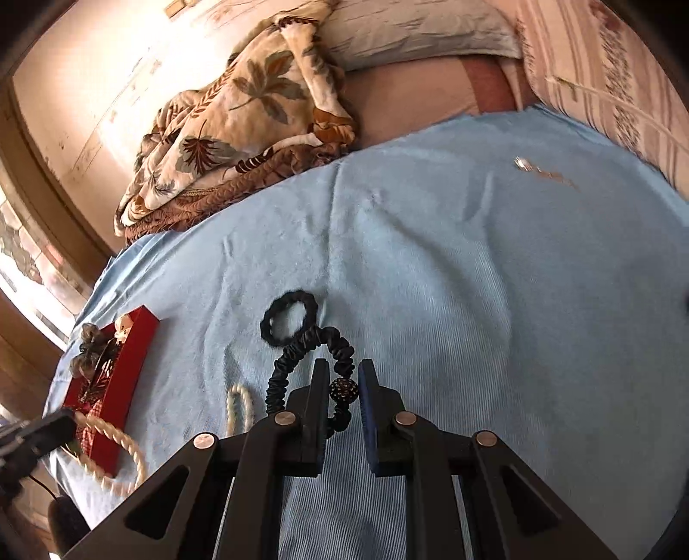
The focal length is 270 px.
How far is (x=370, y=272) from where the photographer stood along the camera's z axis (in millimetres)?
214

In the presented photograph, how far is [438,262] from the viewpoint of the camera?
0.621ft

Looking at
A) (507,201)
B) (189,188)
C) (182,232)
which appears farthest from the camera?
(182,232)

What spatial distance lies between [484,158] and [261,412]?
35.6 cm

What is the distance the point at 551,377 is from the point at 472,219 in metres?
0.149

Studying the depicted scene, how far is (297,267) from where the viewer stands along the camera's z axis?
0.259 meters

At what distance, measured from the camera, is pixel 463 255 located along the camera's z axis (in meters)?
0.183

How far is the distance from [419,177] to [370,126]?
232 mm

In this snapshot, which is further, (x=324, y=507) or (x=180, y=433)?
(x=180, y=433)

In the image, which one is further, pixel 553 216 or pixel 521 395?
pixel 553 216

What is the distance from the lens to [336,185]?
348 millimetres

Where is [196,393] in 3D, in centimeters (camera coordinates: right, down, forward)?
(-12.8, 8.6, 20.0)

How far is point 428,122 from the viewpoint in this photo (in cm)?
40.2

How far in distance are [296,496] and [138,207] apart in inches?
28.62

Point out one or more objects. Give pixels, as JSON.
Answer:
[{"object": "black scrunchie band", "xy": [297, 358]}]

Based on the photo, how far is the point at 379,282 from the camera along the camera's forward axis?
20.3 cm

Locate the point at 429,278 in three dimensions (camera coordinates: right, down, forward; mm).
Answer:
(65, -14, 184)

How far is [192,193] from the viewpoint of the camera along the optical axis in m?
0.497
